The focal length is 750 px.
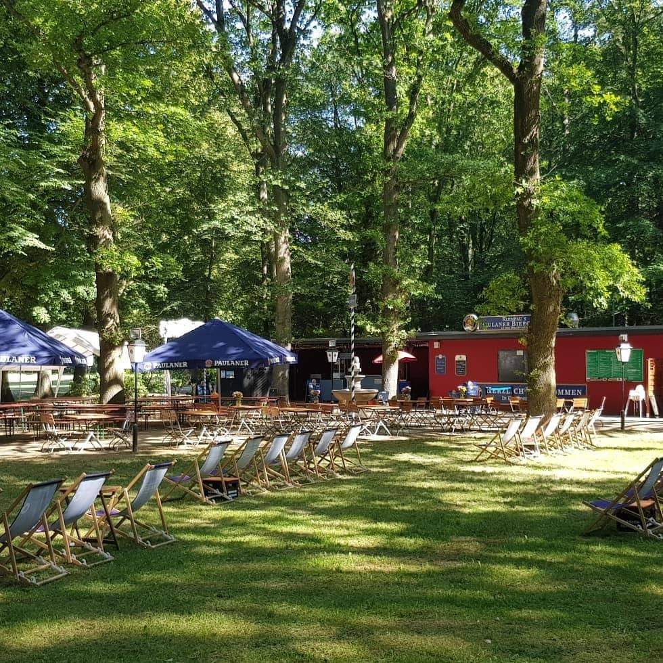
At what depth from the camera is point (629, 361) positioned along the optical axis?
22.2 meters

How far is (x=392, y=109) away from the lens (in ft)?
68.7

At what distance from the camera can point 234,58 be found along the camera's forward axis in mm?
22766

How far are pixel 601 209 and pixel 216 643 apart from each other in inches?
520

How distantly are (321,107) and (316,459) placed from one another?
23.9 m

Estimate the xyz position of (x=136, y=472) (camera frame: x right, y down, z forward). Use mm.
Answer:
(-2947, 2130, 11359)

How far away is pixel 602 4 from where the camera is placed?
3027 centimetres

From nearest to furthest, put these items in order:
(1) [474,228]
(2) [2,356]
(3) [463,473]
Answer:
(3) [463,473]
(2) [2,356]
(1) [474,228]

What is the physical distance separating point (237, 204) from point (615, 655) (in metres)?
19.7

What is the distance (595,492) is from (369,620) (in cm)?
575

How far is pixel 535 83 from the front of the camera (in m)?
15.0

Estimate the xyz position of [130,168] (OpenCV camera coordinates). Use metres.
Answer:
(-6.58, -5.32, 24.59)

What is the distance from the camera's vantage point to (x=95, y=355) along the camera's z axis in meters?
24.5

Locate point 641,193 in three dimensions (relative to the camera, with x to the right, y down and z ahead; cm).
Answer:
(1137, -507, 2758)

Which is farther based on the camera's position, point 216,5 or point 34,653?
point 216,5

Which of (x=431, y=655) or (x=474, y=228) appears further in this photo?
(x=474, y=228)

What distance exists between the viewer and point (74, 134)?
2011 cm

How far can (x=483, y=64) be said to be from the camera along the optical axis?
63.5 feet

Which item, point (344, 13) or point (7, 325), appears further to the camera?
point (344, 13)

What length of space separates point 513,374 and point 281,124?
10.9 m

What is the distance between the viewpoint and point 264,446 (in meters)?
10.3

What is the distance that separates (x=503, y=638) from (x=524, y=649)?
19 centimetres

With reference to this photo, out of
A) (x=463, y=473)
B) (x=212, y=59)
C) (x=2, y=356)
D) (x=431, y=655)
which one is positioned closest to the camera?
(x=431, y=655)
